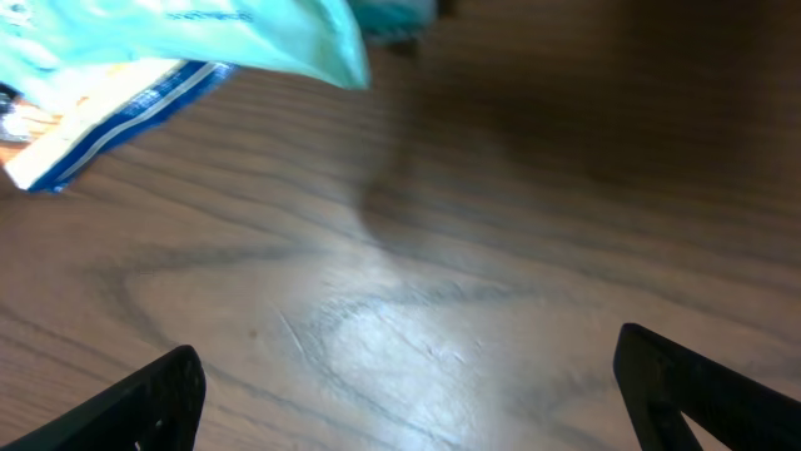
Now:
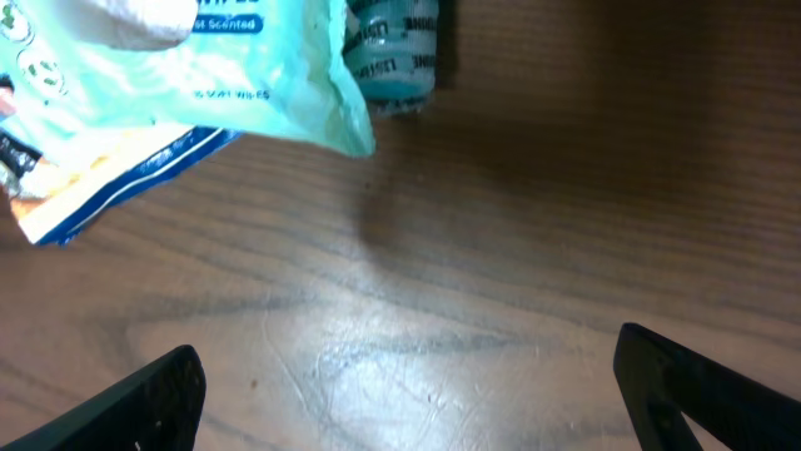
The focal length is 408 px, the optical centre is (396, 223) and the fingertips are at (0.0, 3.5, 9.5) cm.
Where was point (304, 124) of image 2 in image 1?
[293, 52]
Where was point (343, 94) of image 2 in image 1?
[334, 17]
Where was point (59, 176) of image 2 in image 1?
[41, 117]
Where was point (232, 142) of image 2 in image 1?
[223, 82]
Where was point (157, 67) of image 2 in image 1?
out of view
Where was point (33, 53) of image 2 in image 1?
out of view
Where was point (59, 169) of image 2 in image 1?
[40, 111]
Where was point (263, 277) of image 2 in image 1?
[260, 226]
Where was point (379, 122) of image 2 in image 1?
[376, 54]
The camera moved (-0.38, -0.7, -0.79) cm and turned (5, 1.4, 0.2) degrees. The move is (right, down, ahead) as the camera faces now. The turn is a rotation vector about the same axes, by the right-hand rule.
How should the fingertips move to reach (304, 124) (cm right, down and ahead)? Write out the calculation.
Same point in image 1: (293, 52)
Lens distortion: small
Corrected for the turn = (293, 52) rotated by (-5, -1.4, -0.2) degrees = (285, 92)
Shift in y = 92 − 124 = -32 px
Pixels from centre = 92 − 223 = -131 px
Depth = (focal length × move down − pixels from centre × move ahead) ÷ shift = (408 × (-0.7) − (-131) × (-0.79)) ÷ (-32) = (-285.6 − 103.49) ÷ (-32) = -389.09 ÷ (-32) = 12.2 cm
Right of the camera = (x − centre x) × depth ÷ focal length = (304 − 396) × 12.2 ÷ 408 = -2.8 cm
Down from the camera = (y − centre y) × depth ÷ focal length = (124 − 223) × 12.2 ÷ 408 = -3.0 cm
From the fingertips = (right, down, depth) − fingertips = (-2.8, -3.0, 12.2) − (0.0, 3.5, 9.5) = (-2.8, -6.5, 2.7) cm
If I closed now, would that point be between the fingertips? no
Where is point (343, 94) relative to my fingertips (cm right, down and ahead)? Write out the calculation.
Same point in image 1: (334, 17)
Lens distortion: small
Corrected for the turn = (334, 17) rotated by (-5, -1.4, -0.2) degrees = (326, 59)
Shift in y = 59 − 94 = -35 px
Pixels from centre = 59 − 223 = -164 px
Depth = (focal length × move down − pixels from centre × move ahead) ÷ shift = (408 × (-0.7) − (-164) × (-0.79)) ÷ (-35) = (-285.6 − 129.56) ÷ (-35) = -415.16 ÷ (-35) = 11.9 cm
Right of the camera = (x − centre x) × depth ÷ focal length = (343 − 396) × 11.9 ÷ 408 = -1.5 cm
Down from the camera = (y − centre y) × depth ÷ focal length = (94 − 223) × 11.9 ÷ 408 = -3.8 cm
From the fingertips = (right, down, depth) − fingertips = (-1.5, -3.8, 11.9) − (0.0, 3.5, 9.5) = (-1.5, -7.3, 2.4) cm
If I closed now, would that point be between the fingertips? no
